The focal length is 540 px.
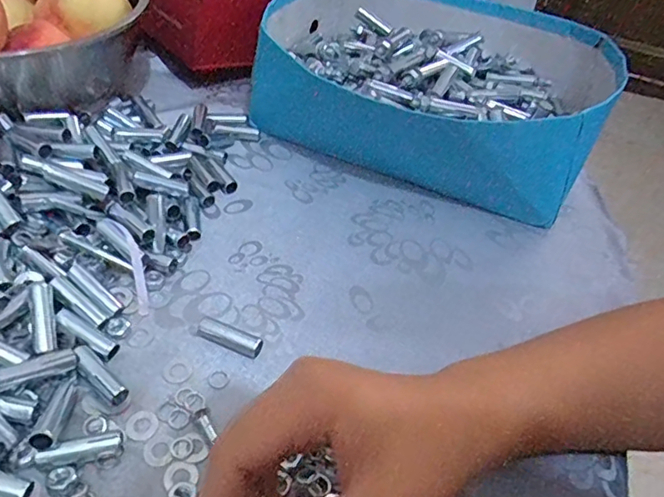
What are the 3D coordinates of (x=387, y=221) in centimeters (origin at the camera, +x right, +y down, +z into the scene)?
(4.3, -2.1, 42.1)

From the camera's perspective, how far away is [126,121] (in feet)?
1.46

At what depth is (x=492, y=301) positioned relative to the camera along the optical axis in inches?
14.60

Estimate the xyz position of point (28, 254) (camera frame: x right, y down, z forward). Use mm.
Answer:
(-182, 4, 325)

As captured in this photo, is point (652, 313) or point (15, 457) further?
point (652, 313)

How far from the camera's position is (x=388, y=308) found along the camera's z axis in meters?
0.36

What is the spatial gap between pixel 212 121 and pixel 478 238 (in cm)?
25.5

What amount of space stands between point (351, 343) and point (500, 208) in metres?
0.19

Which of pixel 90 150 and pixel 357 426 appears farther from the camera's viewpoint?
pixel 90 150

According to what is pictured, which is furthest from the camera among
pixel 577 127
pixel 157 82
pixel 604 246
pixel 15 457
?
pixel 157 82

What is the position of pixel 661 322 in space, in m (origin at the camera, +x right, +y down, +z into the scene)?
(0.187, 0.042, 0.309)

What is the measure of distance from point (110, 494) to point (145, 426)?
3.6 cm

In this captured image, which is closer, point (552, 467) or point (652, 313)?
point (552, 467)

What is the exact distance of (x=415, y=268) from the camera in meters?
0.39

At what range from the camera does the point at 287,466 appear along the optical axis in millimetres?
191

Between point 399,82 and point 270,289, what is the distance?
20.1 cm

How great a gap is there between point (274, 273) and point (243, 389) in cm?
9.1

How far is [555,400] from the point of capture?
9.62 inches

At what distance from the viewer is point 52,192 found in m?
0.36

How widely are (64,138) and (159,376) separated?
0.664ft

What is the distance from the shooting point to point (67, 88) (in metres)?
0.43

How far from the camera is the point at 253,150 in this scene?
475mm

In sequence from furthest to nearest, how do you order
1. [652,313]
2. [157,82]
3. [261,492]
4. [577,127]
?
1. [157,82]
2. [577,127]
3. [652,313]
4. [261,492]
